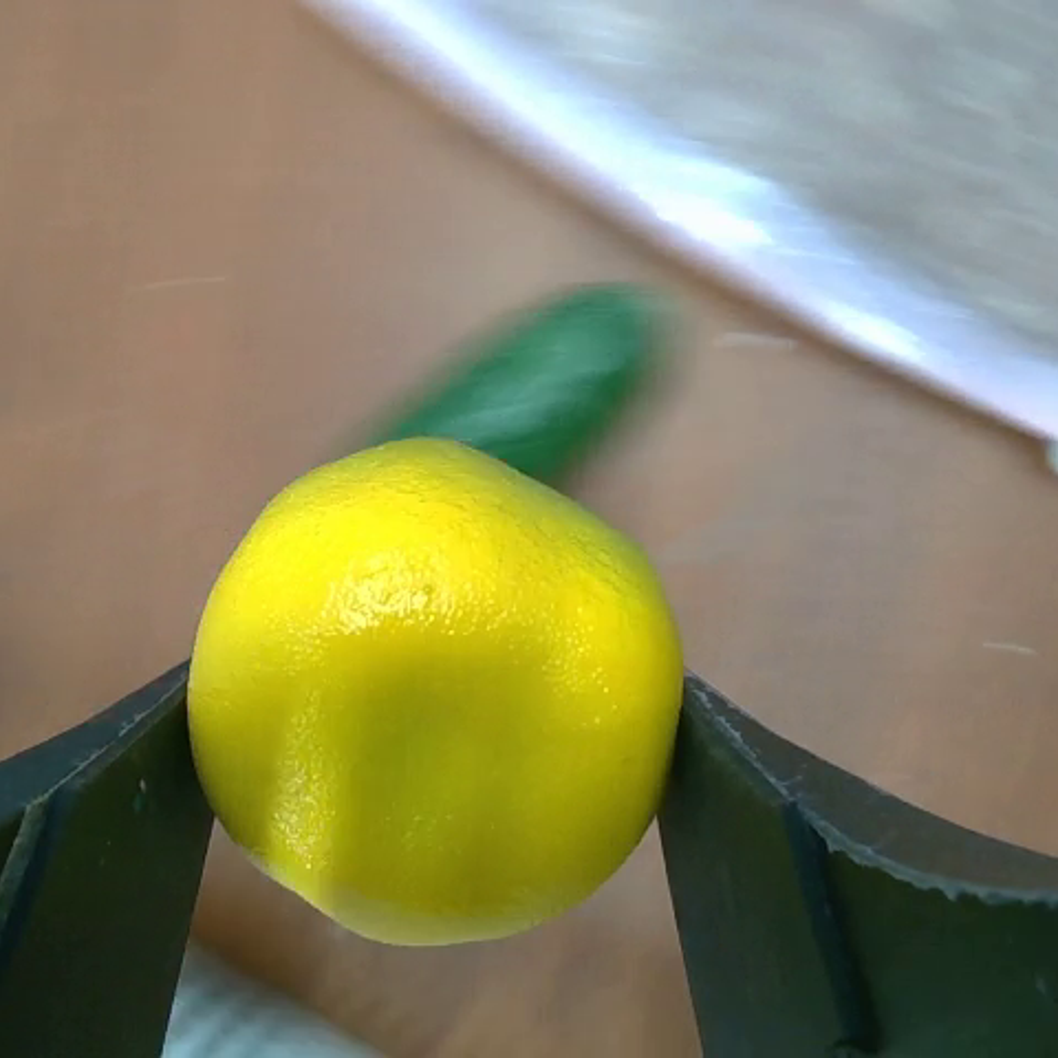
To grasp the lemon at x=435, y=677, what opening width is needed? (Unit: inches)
About 2.6 in
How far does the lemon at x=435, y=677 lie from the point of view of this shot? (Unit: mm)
About 102 mm
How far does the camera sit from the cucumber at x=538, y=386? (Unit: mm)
About 229 mm
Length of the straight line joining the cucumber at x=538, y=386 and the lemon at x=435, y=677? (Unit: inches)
About 5.5 in
